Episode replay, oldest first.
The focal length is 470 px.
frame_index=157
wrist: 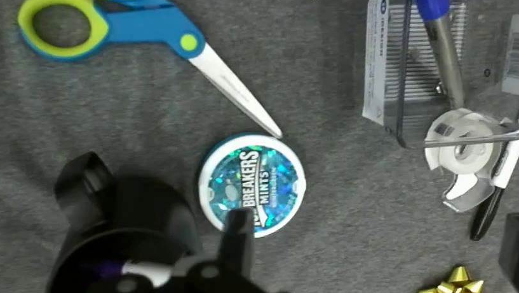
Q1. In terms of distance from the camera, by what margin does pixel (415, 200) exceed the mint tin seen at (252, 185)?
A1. 5.5 centimeters, approximately.

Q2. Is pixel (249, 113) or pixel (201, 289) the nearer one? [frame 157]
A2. Pixel (201, 289) is closer to the camera.

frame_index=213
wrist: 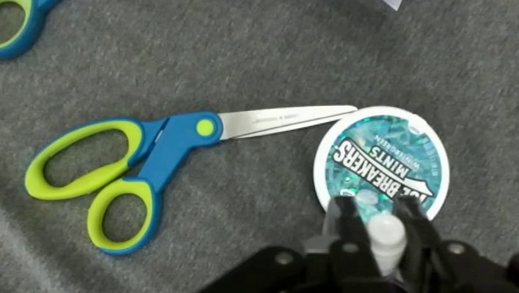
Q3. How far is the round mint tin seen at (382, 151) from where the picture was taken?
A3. It's 26.5 centimeters away.

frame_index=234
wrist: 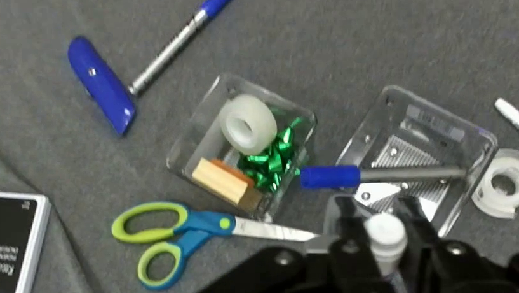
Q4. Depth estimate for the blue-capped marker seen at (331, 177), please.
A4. Somewhere near 35.2 centimeters.

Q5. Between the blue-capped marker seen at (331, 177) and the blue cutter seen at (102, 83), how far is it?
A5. Roughly 29.1 centimeters.

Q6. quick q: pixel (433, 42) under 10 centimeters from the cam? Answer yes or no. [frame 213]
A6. No.

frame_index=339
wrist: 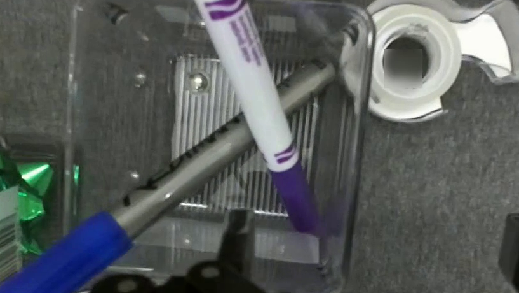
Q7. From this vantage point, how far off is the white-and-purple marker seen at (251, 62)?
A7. The camera is 16.2 centimeters from the white-and-purple marker seen at (251, 62).

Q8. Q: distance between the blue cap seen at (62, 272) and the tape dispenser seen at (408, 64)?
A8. Looks like 16.3 centimeters.

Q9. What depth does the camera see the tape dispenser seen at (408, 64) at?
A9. The camera is 21.1 centimeters from the tape dispenser seen at (408, 64).

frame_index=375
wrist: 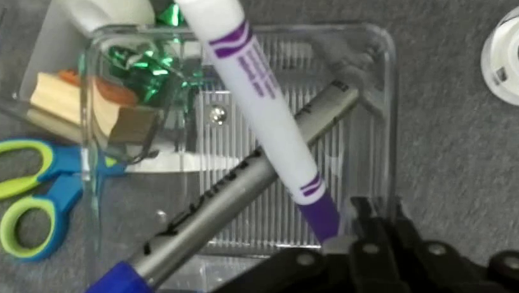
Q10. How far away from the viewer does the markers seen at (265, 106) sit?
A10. I'd say 14.1 centimeters.

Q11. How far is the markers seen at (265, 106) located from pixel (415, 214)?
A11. 18.0 centimeters

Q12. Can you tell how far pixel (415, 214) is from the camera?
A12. Looks like 28.3 centimeters.

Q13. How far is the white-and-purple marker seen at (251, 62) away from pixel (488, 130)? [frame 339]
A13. roughly 13.1 centimeters

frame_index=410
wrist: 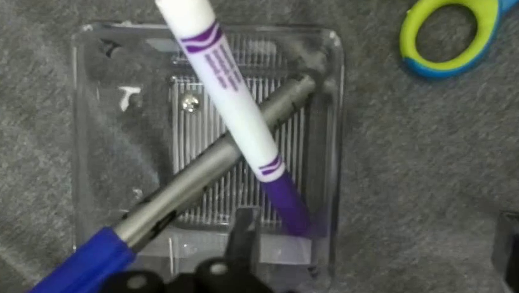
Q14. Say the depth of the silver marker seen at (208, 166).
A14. It's 19.9 centimeters away.

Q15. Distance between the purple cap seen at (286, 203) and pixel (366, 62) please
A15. They're about 8.7 centimeters apart.

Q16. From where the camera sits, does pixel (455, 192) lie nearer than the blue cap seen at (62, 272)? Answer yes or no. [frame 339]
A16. No.

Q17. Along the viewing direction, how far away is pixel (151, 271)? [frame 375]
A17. I'd say 15.9 centimeters.

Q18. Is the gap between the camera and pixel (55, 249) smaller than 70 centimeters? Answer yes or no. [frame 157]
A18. Yes.

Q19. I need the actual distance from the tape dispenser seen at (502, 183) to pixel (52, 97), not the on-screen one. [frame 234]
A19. 47.6 centimeters or so.

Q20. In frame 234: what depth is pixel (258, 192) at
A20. Looks like 42.7 centimeters.

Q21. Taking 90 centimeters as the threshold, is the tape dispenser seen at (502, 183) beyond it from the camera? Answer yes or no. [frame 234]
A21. No.

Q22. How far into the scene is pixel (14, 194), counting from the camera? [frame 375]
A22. Somewhere near 32.8 centimeters.

